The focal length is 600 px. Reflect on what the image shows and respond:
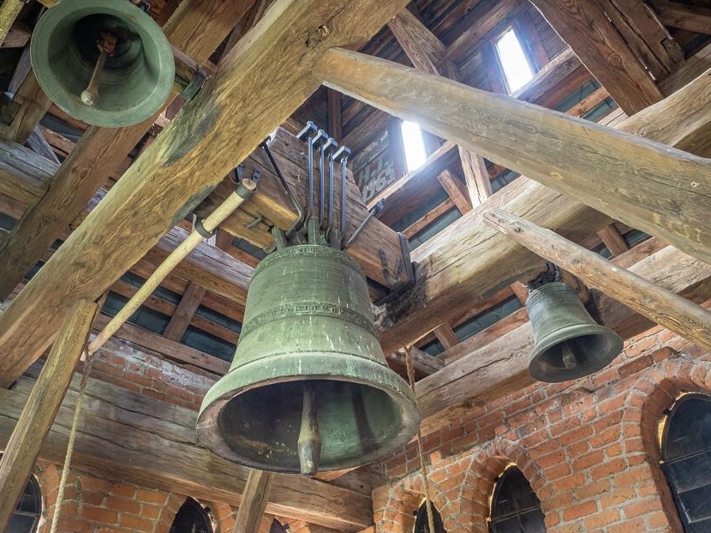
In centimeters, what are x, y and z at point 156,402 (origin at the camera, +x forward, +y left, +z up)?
(366, 124, -84)

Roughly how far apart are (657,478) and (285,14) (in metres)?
3.20

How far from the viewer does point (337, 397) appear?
7.22 feet

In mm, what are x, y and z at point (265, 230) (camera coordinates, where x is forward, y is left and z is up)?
(2464, 373, 149)

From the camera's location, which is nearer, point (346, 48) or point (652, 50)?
point (346, 48)

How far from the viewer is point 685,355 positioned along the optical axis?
11.5 ft

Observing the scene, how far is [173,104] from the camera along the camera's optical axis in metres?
4.59

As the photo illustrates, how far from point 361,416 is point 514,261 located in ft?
3.20

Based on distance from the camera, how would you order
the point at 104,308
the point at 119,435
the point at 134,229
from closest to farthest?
the point at 134,229
the point at 119,435
the point at 104,308

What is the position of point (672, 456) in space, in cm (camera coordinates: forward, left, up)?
(352, -187, -112)

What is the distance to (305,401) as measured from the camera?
1875 millimetres

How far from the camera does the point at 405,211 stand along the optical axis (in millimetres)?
5515

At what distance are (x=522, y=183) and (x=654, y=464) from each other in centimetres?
187

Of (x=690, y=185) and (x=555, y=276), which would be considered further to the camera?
(x=555, y=276)

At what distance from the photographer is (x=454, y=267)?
2750 mm

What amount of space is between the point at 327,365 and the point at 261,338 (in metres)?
0.30

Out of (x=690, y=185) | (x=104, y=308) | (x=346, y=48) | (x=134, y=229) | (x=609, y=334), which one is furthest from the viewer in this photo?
(x=104, y=308)

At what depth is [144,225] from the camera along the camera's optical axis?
2.19 m

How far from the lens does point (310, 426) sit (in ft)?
5.78

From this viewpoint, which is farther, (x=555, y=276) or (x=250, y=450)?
(x=555, y=276)

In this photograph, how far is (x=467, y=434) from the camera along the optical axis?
436 cm

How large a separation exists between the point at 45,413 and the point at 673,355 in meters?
3.34

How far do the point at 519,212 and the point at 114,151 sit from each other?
178cm
